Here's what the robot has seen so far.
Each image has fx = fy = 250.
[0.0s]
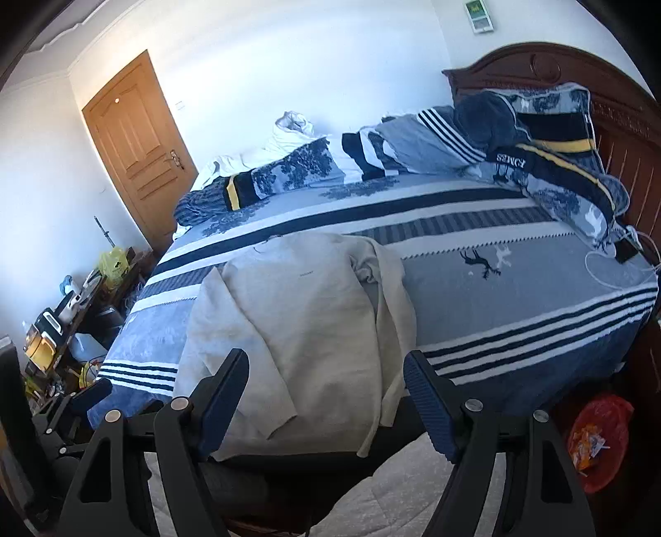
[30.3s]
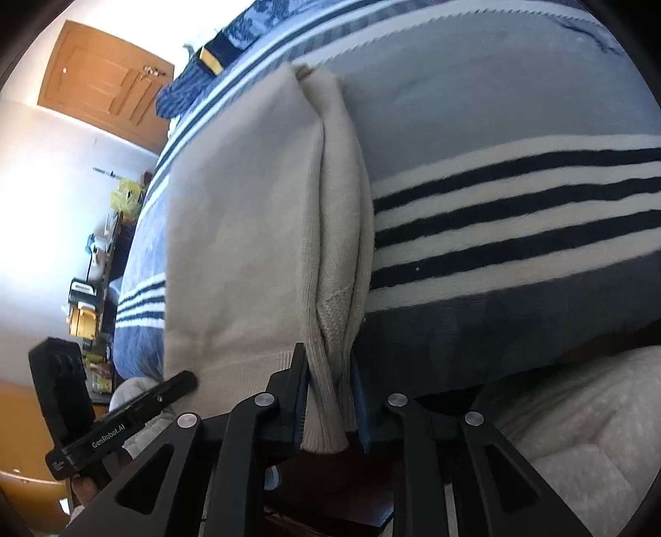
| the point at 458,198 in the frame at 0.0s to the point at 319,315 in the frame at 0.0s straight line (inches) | 23.6 |
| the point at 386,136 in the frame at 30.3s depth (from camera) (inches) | 6.2 |
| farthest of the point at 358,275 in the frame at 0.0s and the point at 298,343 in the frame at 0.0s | point at 358,275 in the frame at 0.0s |
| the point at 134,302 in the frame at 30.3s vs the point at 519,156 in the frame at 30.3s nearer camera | point at 519,156 in the frame at 30.3s |
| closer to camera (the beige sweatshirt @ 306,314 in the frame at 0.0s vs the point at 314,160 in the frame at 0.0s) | beige sweatshirt @ 306,314 in the frame at 0.0s |
